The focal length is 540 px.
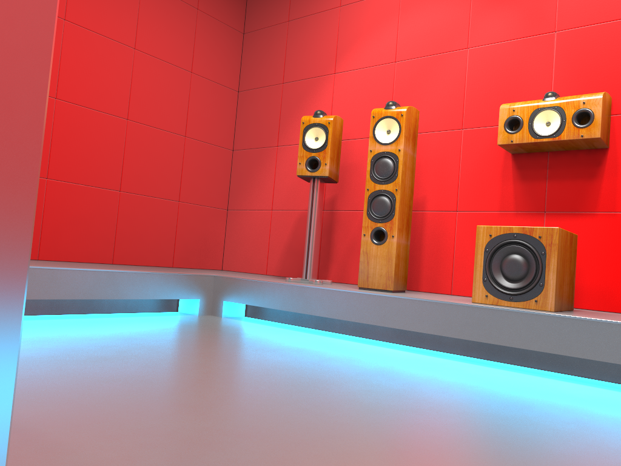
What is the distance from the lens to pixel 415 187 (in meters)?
3.40

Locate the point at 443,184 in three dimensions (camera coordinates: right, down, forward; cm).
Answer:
(81, -29, 329)

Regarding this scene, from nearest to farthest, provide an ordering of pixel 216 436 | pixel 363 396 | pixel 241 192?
pixel 216 436 → pixel 363 396 → pixel 241 192

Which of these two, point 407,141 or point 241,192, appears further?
point 241,192

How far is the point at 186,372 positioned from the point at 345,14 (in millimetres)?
3062

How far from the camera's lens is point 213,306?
330cm

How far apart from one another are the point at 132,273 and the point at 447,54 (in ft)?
7.52

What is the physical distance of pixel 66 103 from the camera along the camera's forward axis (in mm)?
3372

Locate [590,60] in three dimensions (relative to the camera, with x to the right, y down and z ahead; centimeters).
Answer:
(148, -91, 284)

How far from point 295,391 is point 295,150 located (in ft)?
8.98

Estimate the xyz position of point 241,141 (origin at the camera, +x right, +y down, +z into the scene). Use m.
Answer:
(-0.57, -0.76, 4.44)

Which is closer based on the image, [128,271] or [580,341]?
[580,341]

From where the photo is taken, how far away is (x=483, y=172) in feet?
10.3

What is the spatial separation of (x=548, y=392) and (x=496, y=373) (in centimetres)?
30

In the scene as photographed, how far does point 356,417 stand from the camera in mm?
1336

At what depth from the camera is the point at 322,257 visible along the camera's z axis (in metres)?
3.81

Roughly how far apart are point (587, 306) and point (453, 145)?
3.87 feet

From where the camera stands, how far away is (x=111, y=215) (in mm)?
3638

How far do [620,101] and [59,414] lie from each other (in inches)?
112

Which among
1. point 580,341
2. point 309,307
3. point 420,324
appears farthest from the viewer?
point 309,307

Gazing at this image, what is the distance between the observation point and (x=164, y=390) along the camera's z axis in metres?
1.44

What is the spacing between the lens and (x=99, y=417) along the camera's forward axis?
117 cm
